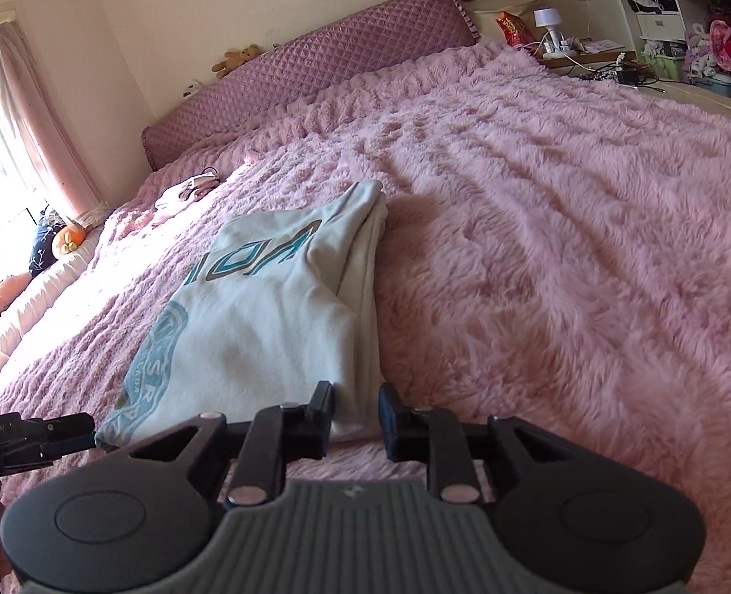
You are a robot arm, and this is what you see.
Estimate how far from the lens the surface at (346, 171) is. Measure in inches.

22.3 in

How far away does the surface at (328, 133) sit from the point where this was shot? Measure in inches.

49.1 in

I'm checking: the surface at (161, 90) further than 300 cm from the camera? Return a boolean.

False

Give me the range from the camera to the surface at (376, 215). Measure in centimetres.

30.2 cm

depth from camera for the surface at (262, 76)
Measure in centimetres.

166.9 cm

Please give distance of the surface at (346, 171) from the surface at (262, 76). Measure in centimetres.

158.8 cm

